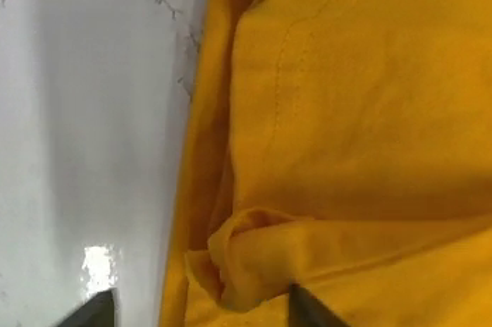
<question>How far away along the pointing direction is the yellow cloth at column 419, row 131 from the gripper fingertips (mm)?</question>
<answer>Around 45 millimetres to go.</answer>
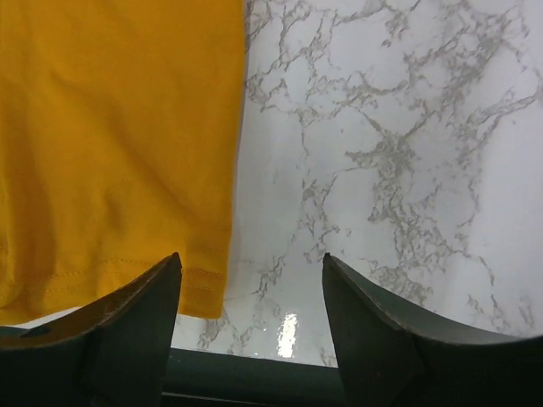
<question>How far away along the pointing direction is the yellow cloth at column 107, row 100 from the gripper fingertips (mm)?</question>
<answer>Around 65 millimetres to go.</answer>
